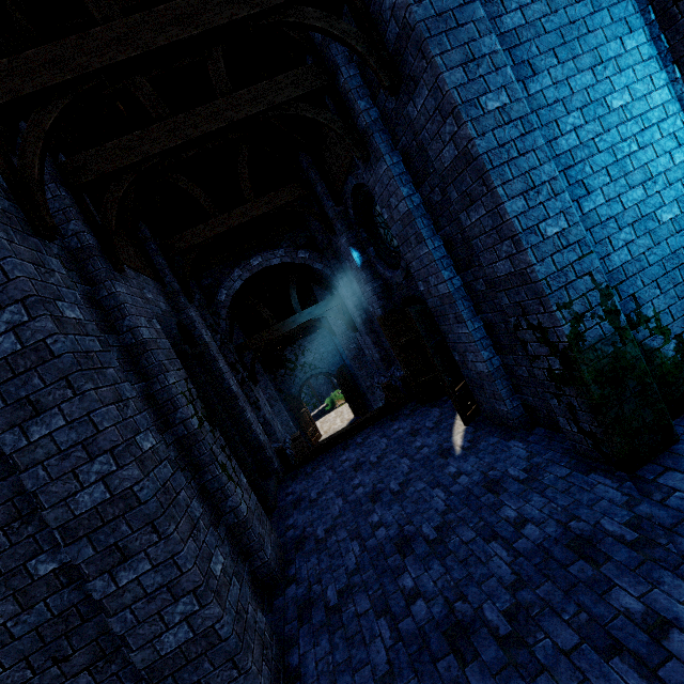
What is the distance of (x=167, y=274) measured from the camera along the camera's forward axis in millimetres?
8484

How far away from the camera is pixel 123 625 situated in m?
3.03

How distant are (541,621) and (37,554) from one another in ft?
15.0

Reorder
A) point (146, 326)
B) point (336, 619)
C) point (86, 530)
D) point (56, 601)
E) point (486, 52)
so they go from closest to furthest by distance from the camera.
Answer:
1. point (86, 530)
2. point (56, 601)
3. point (486, 52)
4. point (336, 619)
5. point (146, 326)

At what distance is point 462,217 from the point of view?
4.37 m

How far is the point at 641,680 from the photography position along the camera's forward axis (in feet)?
7.62

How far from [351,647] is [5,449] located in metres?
3.81

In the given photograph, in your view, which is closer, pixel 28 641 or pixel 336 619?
pixel 28 641

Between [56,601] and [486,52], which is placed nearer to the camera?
[56,601]

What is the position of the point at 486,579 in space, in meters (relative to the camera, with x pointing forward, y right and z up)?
(3.56, 1.51, -2.48)

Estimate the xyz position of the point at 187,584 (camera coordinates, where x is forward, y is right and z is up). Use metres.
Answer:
(3.12, -1.41, -2.21)

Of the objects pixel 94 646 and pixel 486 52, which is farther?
pixel 486 52

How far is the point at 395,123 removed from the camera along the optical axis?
17.0 feet

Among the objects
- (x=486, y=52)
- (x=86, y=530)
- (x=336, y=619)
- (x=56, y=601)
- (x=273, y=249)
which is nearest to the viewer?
(x=86, y=530)

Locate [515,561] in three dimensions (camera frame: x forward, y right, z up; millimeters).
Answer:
(3596, 1826, -2309)

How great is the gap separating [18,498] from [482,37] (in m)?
6.51

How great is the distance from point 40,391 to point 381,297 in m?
7.57

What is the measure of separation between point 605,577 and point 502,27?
19.3ft

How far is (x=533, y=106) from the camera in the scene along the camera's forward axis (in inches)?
160

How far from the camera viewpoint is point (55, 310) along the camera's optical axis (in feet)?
10.3

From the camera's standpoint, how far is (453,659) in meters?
3.01

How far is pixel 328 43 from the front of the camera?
531cm

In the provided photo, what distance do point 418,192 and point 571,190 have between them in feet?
7.06
